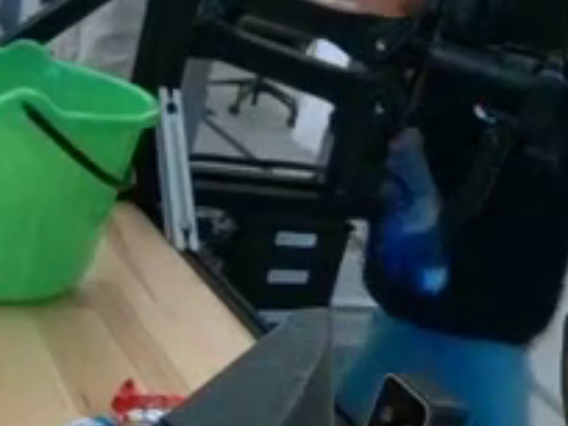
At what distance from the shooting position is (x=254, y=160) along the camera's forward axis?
961 mm

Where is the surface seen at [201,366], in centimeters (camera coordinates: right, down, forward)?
(-4.8, 9.2, 55.3)

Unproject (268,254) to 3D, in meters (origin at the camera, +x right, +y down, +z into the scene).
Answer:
(-0.013, 0.042, 0.917)

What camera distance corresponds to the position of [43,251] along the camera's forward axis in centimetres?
55.9

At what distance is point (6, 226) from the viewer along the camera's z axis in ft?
1.772

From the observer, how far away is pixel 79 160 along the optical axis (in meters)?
0.523

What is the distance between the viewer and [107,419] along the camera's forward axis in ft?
1.469

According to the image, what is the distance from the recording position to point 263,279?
92.2 centimetres

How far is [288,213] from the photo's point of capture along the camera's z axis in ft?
2.995

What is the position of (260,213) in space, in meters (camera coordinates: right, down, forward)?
(-0.021, 0.000, 0.902)

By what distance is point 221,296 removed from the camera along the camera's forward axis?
662 mm

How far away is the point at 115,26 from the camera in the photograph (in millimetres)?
799
